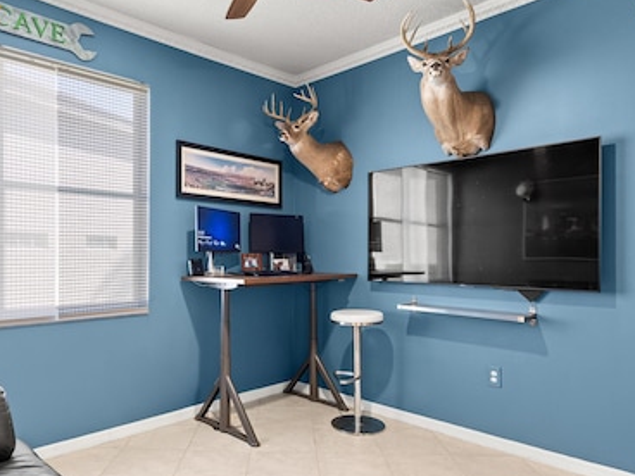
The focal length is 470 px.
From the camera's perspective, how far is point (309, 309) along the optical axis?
4.14 metres

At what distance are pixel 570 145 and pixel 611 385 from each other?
136 cm

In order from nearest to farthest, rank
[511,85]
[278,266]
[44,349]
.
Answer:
[44,349], [511,85], [278,266]

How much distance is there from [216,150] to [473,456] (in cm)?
280

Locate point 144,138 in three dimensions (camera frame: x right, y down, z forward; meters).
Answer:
(-1.26, -0.71, 3.23)

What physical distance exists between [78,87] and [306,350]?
2866mm

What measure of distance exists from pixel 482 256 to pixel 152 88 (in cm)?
254

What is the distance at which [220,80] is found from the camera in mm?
3777

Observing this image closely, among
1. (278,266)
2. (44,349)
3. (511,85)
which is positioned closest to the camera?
(44,349)

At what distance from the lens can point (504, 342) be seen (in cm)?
324

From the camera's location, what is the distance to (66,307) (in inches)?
108

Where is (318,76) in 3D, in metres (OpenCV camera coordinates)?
(-0.04, -1.42, 4.29)

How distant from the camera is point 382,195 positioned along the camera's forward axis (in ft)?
12.5

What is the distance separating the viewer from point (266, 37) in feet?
11.8

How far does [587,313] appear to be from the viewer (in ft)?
9.74

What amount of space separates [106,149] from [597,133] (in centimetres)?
297

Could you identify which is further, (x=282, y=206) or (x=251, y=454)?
(x=282, y=206)

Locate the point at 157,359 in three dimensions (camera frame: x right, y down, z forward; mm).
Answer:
(-1178, 891, 3228)

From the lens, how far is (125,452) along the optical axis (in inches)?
108

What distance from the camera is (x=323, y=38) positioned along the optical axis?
3.69 metres

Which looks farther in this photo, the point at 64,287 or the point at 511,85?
the point at 511,85

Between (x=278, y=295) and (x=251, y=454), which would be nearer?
(x=251, y=454)

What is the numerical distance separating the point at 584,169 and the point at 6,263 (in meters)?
3.35
